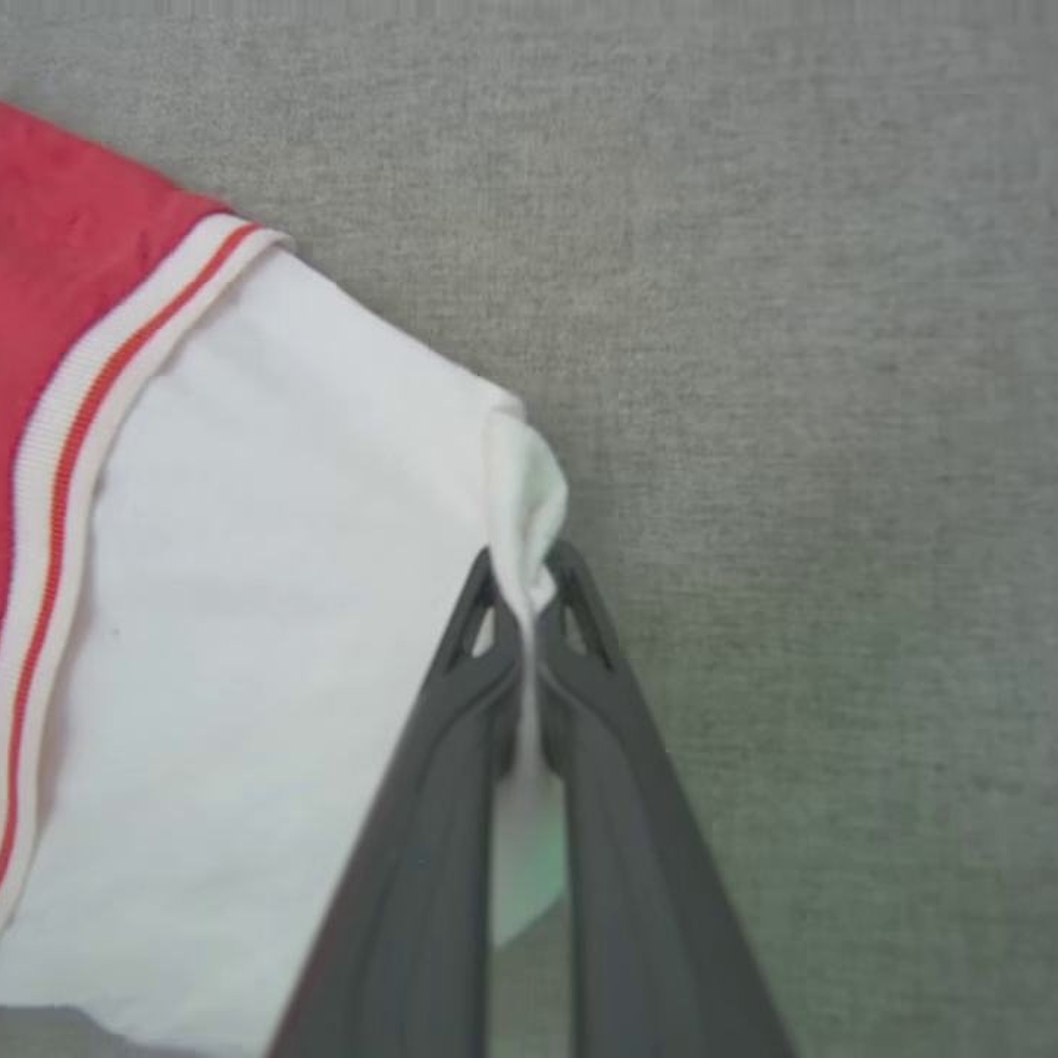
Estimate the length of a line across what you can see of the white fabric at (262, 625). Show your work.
Physical size ≈ 14.1 cm
Edge pixels: (23, 1004), (434, 355)
Apparent size = √((434 − 23)² + (1004 − 355)²) = 768 px
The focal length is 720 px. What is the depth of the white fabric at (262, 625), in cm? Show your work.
Depth = focal length × physical size ÷ apparent size = 720 × 14.1 ÷ 768 = 13.2 cm
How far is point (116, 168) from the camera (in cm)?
15.6
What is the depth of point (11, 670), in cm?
13.3
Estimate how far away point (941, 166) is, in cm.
13.1
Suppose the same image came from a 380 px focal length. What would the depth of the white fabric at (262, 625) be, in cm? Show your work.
Depth = focal length × physical size ÷ apparent size = 380 × 14.1 ÷ 768 = 7.0 cm
